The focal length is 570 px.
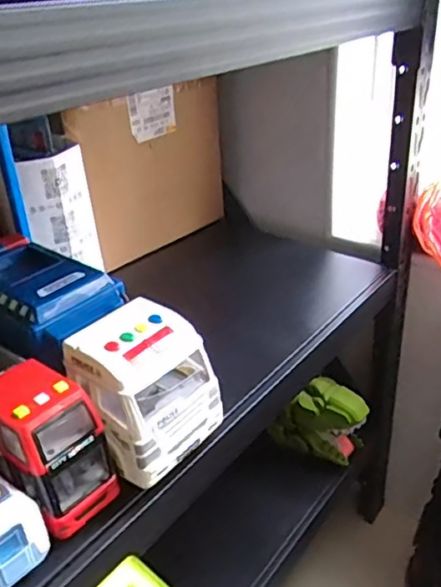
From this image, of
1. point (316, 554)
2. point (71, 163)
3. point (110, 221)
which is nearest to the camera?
point (71, 163)

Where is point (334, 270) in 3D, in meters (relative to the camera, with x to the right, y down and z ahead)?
(0.170, -0.034, 0.834)

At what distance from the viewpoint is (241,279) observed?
89.9 cm

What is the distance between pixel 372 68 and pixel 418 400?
530 mm

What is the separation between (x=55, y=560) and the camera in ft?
1.412

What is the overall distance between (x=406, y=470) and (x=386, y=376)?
225mm

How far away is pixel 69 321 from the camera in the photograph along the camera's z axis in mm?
481

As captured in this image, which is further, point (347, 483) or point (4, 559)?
point (347, 483)

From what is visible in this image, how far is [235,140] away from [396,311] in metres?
0.352

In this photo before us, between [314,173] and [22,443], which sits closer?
[22,443]

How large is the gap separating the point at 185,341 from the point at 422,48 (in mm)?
436

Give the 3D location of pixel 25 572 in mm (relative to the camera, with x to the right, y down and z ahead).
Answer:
(-131, 190, 403)

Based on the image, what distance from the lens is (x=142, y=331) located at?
460 millimetres

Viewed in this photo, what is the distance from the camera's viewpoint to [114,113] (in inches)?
28.40

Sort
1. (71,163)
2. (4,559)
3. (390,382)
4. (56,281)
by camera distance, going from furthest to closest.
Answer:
(390,382), (71,163), (56,281), (4,559)

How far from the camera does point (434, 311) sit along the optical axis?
2.643ft

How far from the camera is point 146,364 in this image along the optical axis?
1.463 ft

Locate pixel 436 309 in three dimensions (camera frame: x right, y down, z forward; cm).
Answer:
(31.4, 2.3, 80.1)

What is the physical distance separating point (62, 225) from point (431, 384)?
60.3 cm

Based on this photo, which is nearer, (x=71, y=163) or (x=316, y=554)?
(x=71, y=163)

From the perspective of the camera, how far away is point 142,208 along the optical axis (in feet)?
2.657

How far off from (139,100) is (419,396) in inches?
24.54

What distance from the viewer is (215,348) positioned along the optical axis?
848 millimetres
